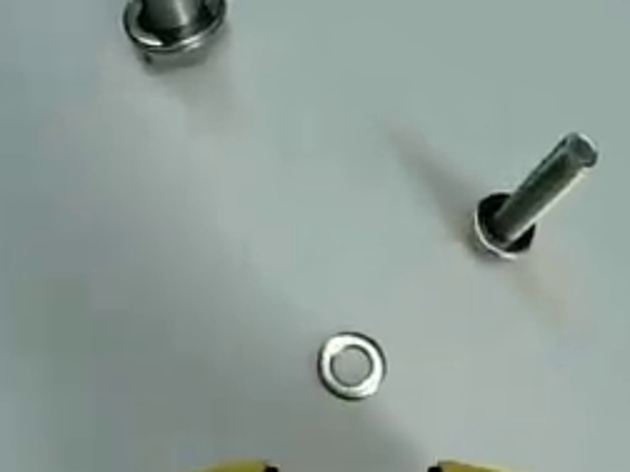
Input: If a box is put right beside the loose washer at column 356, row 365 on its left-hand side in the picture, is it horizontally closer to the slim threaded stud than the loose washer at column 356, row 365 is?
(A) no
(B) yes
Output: A
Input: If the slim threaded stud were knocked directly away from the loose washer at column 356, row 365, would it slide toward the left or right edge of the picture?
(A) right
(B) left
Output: A
